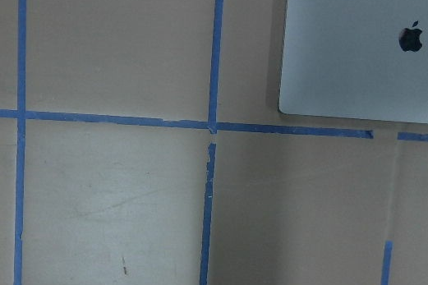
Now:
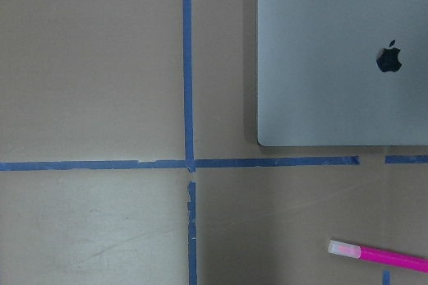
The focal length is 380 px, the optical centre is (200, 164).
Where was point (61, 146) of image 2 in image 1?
[90, 99]
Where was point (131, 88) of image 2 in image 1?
[161, 48]
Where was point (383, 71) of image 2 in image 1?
[404, 50]
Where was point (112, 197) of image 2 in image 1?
[136, 152]
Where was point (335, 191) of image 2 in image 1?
[347, 163]
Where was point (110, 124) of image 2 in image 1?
[138, 82]
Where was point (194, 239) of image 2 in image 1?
[210, 197]
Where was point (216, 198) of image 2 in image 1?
[234, 160]
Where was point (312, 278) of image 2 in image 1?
[318, 242]
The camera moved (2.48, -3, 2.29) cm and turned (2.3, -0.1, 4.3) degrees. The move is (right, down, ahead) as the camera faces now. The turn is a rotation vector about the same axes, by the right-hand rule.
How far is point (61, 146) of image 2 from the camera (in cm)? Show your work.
Match in image 1: (90, 99)
Lens distortion: small
Without the rotation = (90, 99) rotated by (-2.3, 0.1, -4.3) degrees = (87, 123)
Disparity in x = 87 - 61 = 26 px
Pixels from centre = 87 - 200 = -113 px
Depth = (focal length × move right - pixels from centre × move ahead) / disparity = (380 × 2.48 - (-113) × 2.29) / 26 = (942.4 - (-258.77)) / 26 = 1201.17 / 26 = 46.2 cm
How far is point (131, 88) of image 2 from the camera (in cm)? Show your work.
Match in image 1: (161, 48)
Lens distortion: small
Without the rotation = (161, 48) rotated by (-2.3, 0.1, -4.3) degrees = (154, 68)
Disparity in x = 154 - 131 = 23 px
Pixels from centre = 154 - 200 = -46 px
Depth = (focal length × move right - pixels from centre × move ahead) / disparity = (380 × 2.48 - (-46) × 2.29) / 23 = (942.4 - (-105.34)) / 23 = 1047.74 / 23 = 45.6 cm
